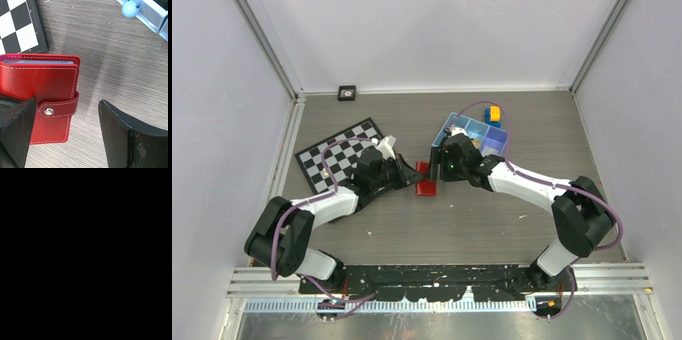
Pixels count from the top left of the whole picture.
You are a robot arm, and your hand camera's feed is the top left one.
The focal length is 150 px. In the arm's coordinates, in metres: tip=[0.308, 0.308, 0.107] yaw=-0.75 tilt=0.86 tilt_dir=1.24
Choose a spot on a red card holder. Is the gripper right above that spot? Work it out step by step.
Red card holder: pixel (37, 88)
Where the gripper would land: (68, 100)
Offset right in the image ≈ -0.021 m
Offset up in the image ≈ 0.014 m
Image right, in the arm's axes = (cos(yaw), sin(yaw)) = (cos(-0.75), sin(-0.75)) = (0.732, -0.682)
Image up, in the arm's axes = (-sin(yaw), cos(yaw)) = (0.682, 0.732)
Move = offset right × image right + offset up × image up = -0.021 × (0.732, -0.682) + 0.014 × (0.682, 0.732) = (-0.006, 0.025) m
Target = tip + move = (0.308, 0.308) + (-0.006, 0.025) = (0.302, 0.333) m
Length of the move = √((-0.006)² + 0.025²) = 0.026 m
Lined up (within 0.02 m)? 0.026 ≥ 0.02, so no
